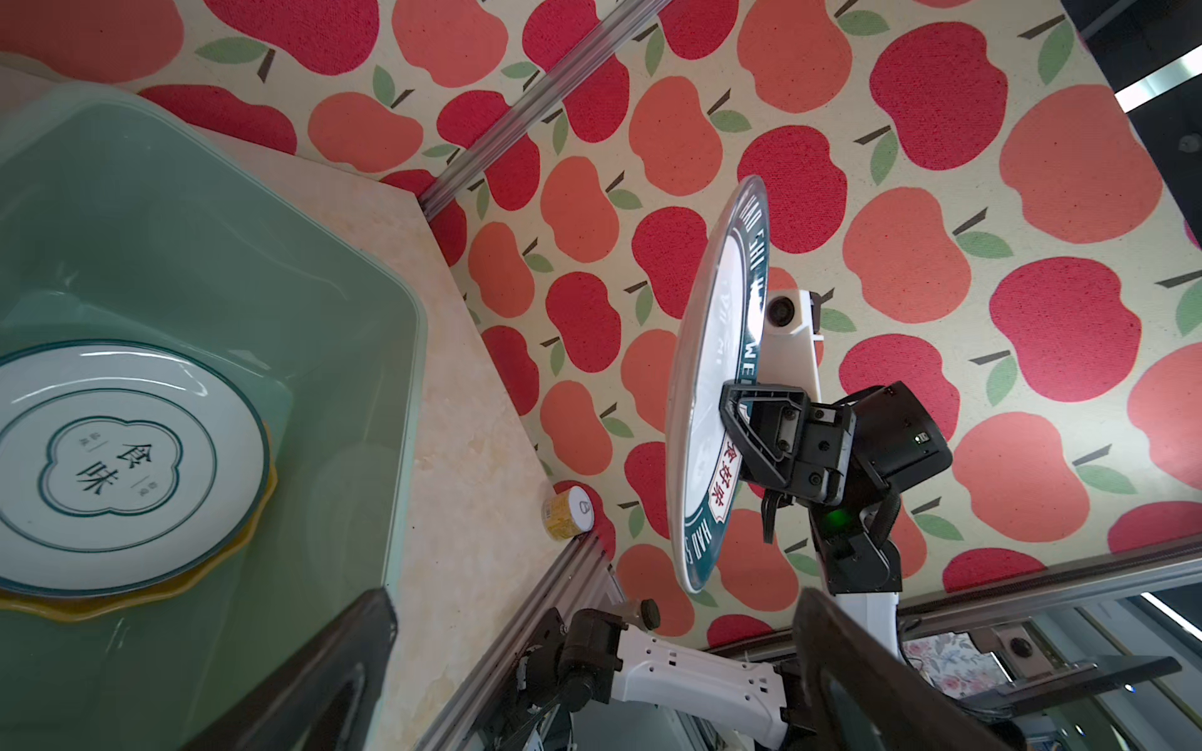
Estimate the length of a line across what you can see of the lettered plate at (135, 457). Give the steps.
True size ≈ 17.8 cm
Opposite edges: (134, 343), (134, 589)
Size in pixels = 589 − 343 = 246 px
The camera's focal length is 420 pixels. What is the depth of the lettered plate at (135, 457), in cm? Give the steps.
Distance from the camera = focal length × true size ÷ size in pixels = 420 × 17.8 ÷ 246 = 30.4 cm
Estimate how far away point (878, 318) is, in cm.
63.8
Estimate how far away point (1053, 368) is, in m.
0.57
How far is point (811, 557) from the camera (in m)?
0.72
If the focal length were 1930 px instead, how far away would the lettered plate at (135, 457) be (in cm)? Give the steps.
Distance from the camera = focal length × true size ÷ size in pixels = 1930 × 17.8 ÷ 246 = 139.7 cm
